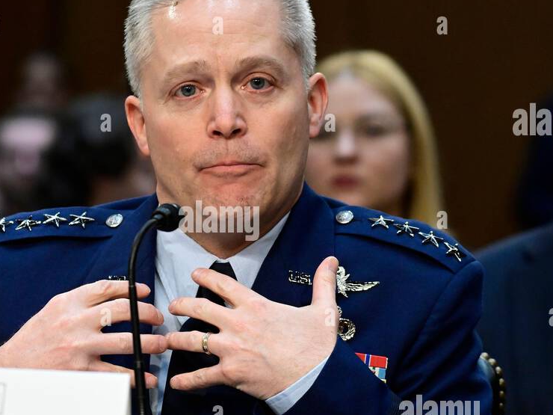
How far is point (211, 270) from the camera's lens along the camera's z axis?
6.89 feet

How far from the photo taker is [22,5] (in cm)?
796

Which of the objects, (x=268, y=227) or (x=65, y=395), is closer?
(x=65, y=395)

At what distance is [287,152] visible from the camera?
2374 millimetres

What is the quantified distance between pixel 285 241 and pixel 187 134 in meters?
0.26

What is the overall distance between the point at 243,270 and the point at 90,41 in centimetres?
557

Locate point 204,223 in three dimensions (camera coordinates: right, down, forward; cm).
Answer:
(-12, 3, 240)

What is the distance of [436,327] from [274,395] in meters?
0.41

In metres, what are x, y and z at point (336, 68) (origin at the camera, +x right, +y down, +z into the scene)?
(0.17, -0.40, 4.25)

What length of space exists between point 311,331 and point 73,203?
284cm

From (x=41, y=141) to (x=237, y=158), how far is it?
4.13m

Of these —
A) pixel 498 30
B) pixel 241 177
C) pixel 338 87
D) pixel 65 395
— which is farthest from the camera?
pixel 498 30

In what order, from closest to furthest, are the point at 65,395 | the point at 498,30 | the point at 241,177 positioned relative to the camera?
the point at 65,395, the point at 241,177, the point at 498,30

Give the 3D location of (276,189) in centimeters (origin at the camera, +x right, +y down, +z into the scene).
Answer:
(0, -3, 237)

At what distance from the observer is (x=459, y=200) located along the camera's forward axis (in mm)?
7477

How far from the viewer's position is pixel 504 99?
24.1 ft

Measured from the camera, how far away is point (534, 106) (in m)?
7.14

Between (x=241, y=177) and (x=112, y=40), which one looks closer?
(x=241, y=177)

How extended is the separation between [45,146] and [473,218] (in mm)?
2422

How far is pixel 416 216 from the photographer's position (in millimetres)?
4180

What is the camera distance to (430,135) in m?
4.23

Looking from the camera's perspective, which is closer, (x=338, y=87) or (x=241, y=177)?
(x=241, y=177)

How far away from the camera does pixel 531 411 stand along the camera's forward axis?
339 cm
